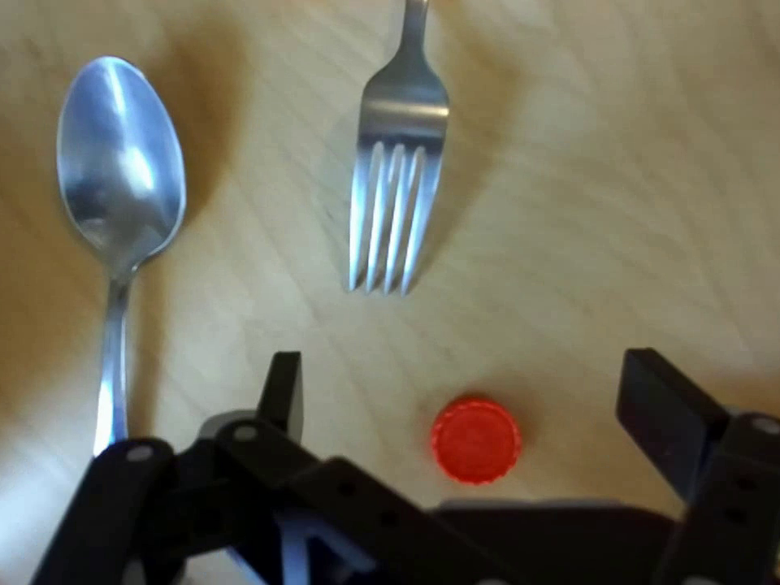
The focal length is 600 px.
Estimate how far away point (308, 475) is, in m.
0.095
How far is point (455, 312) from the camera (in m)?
0.214
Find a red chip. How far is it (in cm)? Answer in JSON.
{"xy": [476, 439], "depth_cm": 21.6}
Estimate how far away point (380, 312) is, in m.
0.215
